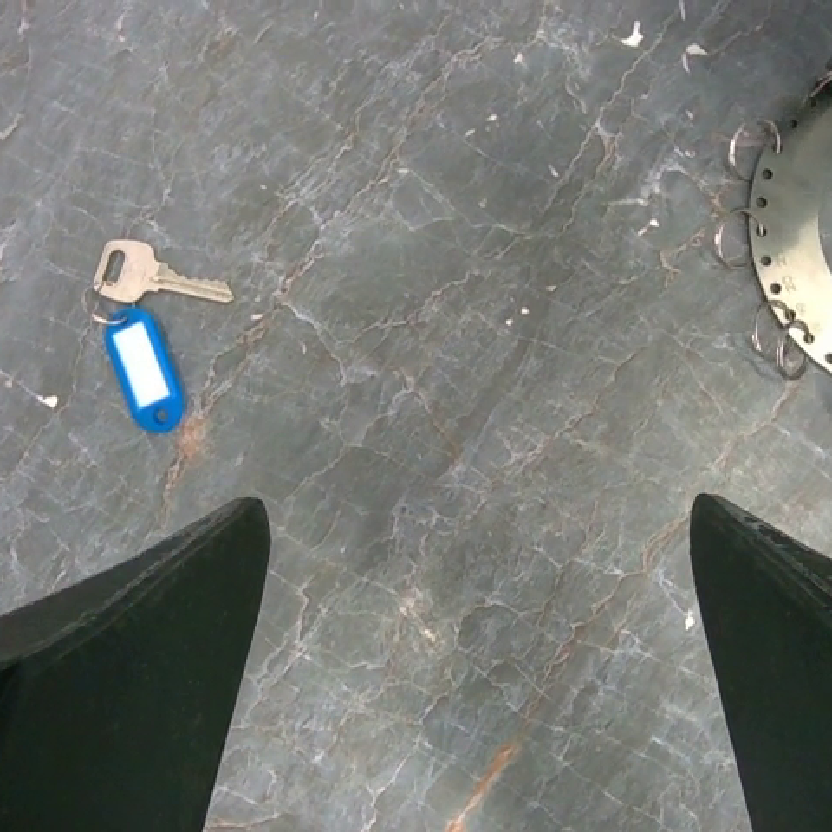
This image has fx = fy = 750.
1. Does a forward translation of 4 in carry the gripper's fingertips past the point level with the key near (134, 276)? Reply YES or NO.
NO
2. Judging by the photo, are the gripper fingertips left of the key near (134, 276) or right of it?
right
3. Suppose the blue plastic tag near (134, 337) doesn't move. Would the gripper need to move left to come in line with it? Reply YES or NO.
YES
